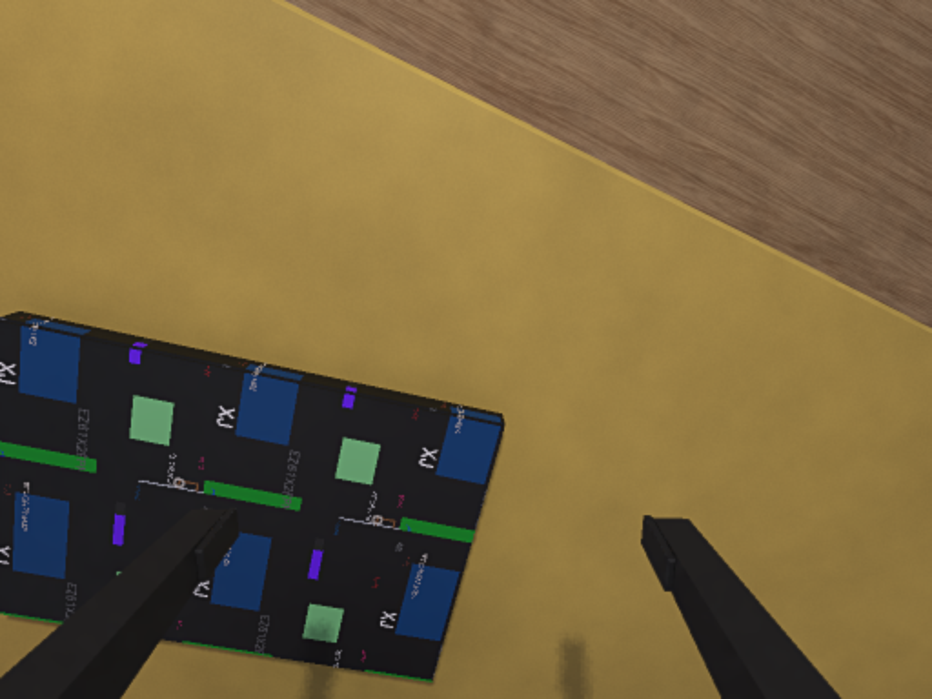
> how far left or right do the fingers have to go to be in line with the book
[inches]
left 2.9
> Am I, at my fingertips, closer than 3 inches to pixel (332, 641)?
No.
> how far left-right is pixel (860, 381) relative to the hand
[inches]
right 6.4
> Please report the up or down distance, in the wrist camera image, between the gripper's pointing line and pixel (457, 151). [inches]
up 3.1
